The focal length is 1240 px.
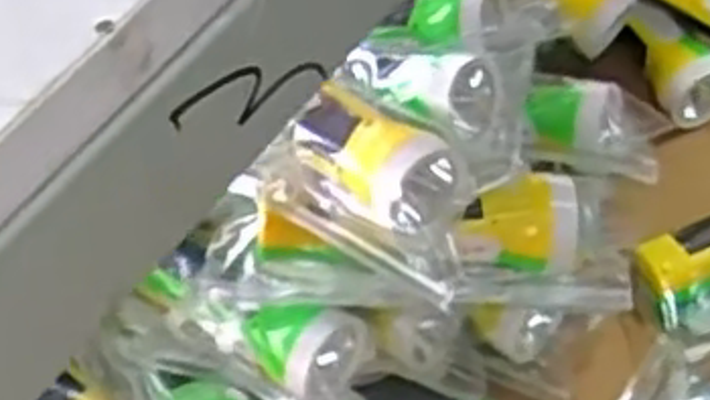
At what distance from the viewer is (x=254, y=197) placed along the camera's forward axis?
649 millimetres

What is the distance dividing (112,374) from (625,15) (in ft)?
1.321

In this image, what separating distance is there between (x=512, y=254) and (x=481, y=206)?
30mm

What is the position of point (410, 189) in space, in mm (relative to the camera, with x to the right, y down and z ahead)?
(27, -5, 600)

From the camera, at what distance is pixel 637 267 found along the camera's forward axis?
73.7 cm

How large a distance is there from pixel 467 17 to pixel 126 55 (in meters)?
0.535

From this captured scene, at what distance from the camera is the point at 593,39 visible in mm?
805

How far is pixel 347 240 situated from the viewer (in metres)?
0.604

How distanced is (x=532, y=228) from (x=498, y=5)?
18.9 cm

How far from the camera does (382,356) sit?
699mm

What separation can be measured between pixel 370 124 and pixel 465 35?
0.133m

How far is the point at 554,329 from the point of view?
28.47 inches

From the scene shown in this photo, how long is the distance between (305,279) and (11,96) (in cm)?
45.7

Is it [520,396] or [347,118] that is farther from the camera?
[520,396]

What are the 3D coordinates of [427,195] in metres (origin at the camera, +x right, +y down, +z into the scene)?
(0.035, -0.002, 0.605)

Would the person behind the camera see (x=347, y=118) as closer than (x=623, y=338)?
Yes

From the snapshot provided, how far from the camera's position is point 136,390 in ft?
2.356

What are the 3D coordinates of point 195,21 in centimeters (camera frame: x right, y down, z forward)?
(-2.8, -3.2, 22.3)

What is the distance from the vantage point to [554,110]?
2.400ft

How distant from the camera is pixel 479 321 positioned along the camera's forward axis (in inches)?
28.26
